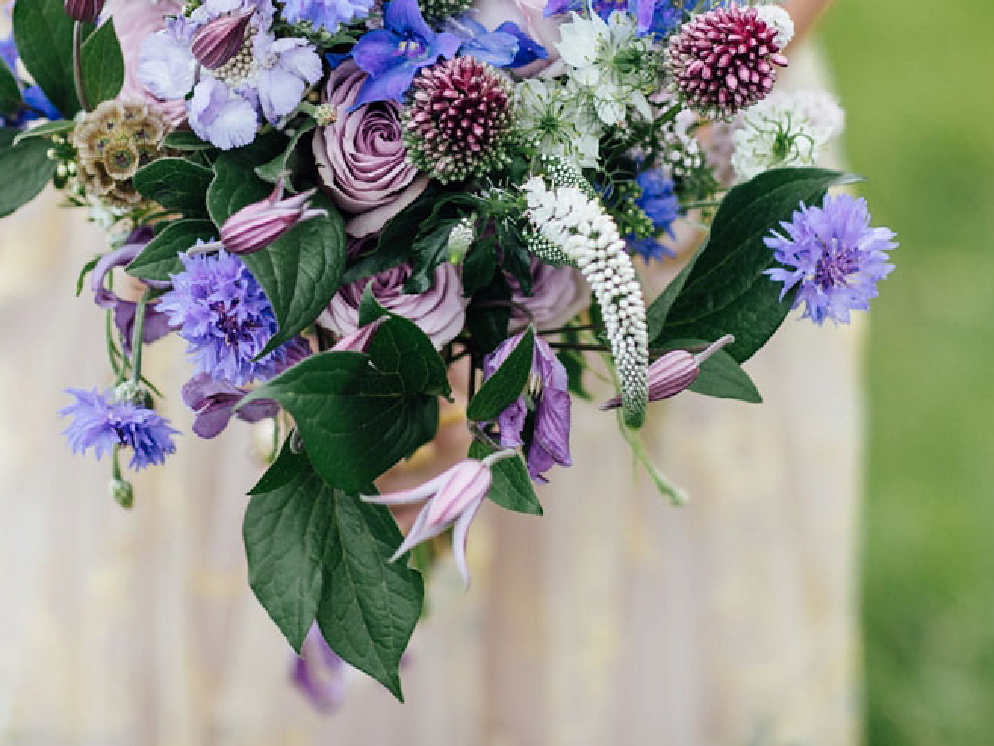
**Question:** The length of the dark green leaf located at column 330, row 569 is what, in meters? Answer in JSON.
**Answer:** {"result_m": 0.082}

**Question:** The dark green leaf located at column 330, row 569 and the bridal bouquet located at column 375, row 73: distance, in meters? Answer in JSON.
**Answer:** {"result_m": 0.160}

